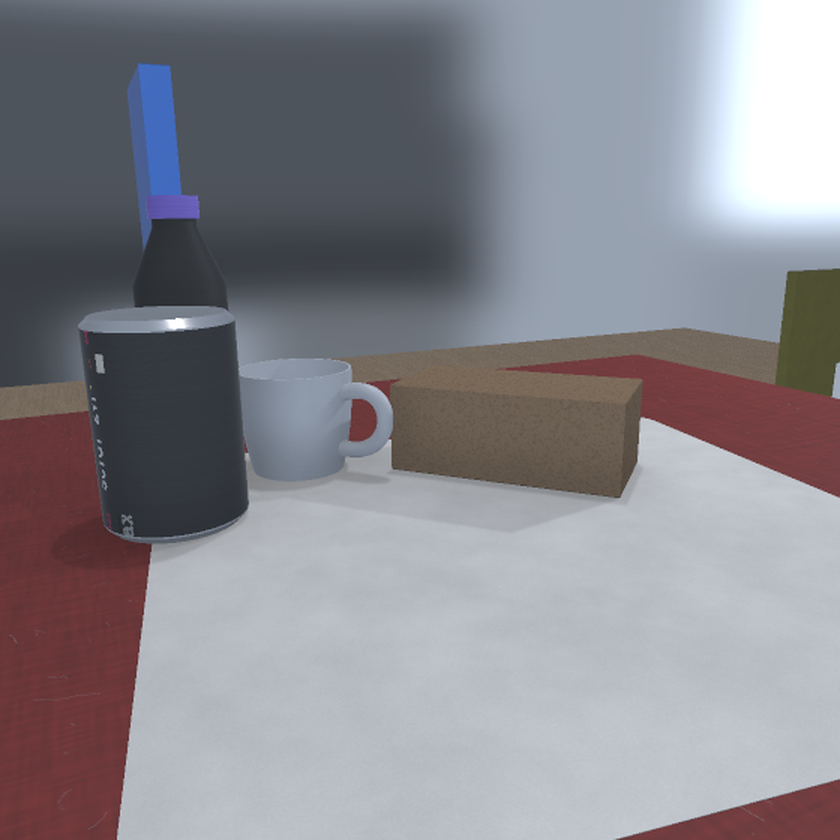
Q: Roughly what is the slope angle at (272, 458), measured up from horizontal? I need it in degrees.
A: approx. 80°
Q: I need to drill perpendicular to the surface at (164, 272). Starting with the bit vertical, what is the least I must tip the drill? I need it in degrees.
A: approx. 66°
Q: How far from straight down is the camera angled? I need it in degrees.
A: approx. 75°
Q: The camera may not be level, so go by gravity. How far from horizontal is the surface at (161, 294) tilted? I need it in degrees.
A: approx. 89°
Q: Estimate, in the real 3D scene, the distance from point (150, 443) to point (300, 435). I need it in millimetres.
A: approx. 108mm
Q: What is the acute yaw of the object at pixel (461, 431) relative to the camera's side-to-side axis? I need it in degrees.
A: approx. 23°
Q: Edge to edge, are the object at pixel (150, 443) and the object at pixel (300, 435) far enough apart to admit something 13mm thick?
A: yes
